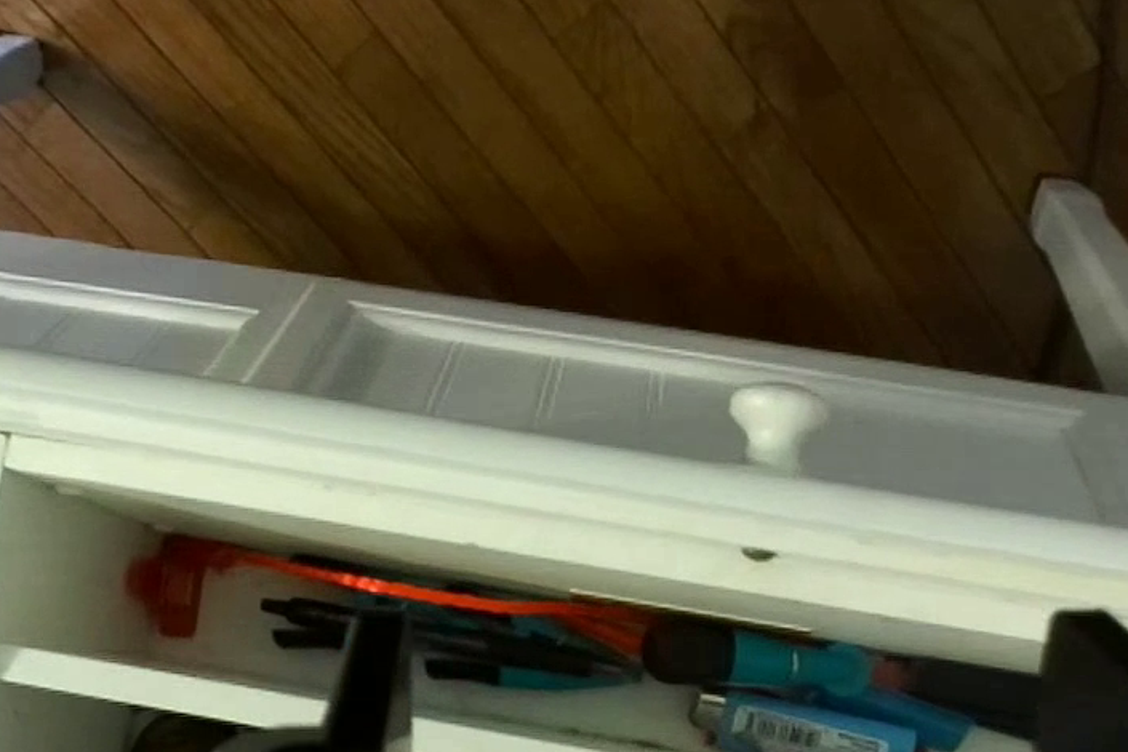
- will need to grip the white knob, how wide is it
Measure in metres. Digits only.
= 0.023
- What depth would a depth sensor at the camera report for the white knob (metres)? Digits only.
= 0.338
